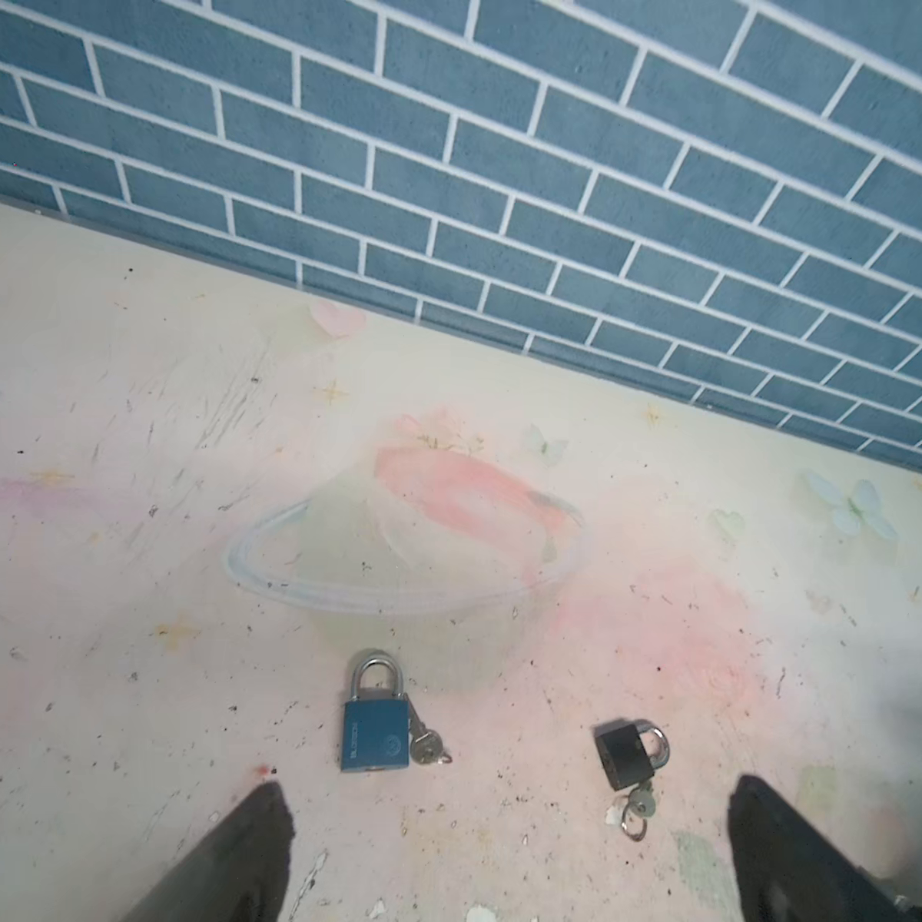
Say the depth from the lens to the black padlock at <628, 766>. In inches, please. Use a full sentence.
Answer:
The black padlock at <628, 766> is at a depth of 13.1 in.
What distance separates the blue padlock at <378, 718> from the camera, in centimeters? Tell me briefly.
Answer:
The depth of the blue padlock at <378, 718> is 30.3 cm.
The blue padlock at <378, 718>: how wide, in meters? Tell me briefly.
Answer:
The blue padlock at <378, 718> has a width of 0.037 m.
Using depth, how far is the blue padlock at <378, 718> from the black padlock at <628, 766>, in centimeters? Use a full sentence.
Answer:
The blue padlock at <378, 718> and the black padlock at <628, 766> sit about 16.2 cm from each other.
